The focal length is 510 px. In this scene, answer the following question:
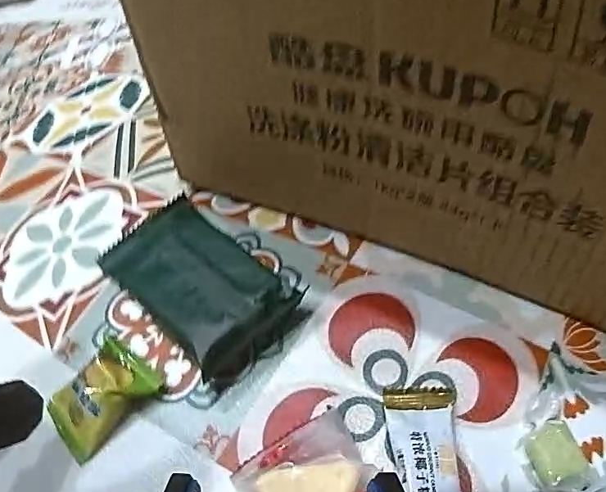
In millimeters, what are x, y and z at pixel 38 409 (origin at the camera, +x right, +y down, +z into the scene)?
(-69, 40, 113)

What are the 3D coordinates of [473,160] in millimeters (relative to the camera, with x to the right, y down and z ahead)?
(55, -29, 158)

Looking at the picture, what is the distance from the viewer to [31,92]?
0.37 meters

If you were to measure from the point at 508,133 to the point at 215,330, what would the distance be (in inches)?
4.83

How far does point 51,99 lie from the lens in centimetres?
35.3

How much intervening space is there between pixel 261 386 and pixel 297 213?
0.08 m

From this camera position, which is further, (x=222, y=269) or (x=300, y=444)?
(x=222, y=269)

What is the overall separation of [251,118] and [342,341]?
9.3cm

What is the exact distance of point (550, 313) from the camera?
191mm

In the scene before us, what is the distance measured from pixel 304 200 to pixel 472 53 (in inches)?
4.17

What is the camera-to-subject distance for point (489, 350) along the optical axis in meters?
0.18

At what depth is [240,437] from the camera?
6.57 inches

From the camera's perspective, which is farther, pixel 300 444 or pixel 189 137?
pixel 189 137

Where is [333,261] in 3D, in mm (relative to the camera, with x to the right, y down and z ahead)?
(13, 7, 216)

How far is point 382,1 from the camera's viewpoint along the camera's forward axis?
0.13m

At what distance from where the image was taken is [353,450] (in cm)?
15.9

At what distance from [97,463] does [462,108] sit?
0.574 feet

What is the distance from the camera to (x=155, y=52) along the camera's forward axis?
0.611ft

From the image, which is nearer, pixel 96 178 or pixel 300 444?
pixel 300 444

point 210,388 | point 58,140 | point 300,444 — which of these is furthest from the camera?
point 58,140

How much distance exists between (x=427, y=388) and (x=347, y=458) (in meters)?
0.04

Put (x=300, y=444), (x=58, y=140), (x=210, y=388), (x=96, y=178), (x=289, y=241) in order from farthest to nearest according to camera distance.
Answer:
(x=58, y=140), (x=96, y=178), (x=289, y=241), (x=210, y=388), (x=300, y=444)

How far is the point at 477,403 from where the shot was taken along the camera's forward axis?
16.8cm
